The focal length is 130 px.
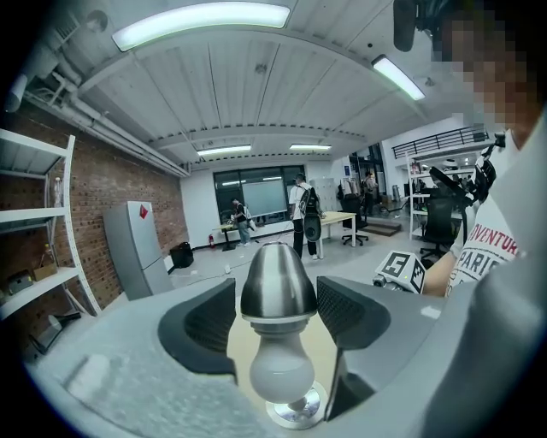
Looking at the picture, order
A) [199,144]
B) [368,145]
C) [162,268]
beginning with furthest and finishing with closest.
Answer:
[368,145] → [199,144] → [162,268]

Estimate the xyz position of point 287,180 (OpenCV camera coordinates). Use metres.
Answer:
(0.529, -1.370, 4.800)

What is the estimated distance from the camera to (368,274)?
158.3 centimetres

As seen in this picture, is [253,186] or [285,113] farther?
[253,186]

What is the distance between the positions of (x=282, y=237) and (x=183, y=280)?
9.833 ft

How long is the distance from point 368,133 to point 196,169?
5.382 metres

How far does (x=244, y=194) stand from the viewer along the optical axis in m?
4.435

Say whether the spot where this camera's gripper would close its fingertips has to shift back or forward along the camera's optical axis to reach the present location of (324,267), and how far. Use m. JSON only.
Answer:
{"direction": "forward", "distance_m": 1.949}

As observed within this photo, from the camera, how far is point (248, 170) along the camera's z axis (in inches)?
173.50

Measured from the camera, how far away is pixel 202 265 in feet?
8.677

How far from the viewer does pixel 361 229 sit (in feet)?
11.183

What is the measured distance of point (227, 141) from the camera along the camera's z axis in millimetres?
2839

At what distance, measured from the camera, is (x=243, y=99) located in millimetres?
1535

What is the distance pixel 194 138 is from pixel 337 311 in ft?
9.937

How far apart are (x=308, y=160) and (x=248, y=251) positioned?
3970 mm

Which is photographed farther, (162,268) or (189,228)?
(189,228)

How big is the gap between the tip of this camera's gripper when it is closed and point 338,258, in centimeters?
254.4

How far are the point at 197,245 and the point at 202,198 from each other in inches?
63.11

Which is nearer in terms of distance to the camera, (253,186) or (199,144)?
(199,144)

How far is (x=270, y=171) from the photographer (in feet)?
15.175

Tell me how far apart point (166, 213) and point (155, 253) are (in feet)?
5.629

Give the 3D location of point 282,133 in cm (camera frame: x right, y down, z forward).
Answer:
(18.7, -178.0, 248.5)

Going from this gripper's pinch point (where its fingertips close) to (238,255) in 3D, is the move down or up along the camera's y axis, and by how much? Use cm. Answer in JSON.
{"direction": "down", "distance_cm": 91.6}

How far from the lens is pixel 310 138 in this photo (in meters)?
3.180

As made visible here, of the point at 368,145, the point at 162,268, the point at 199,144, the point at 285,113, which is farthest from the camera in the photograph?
the point at 368,145

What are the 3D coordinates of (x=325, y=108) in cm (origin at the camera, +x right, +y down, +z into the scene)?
(95.0, -200.8, 186.9)

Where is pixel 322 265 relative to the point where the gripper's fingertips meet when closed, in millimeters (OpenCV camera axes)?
(853, 809, 2000)
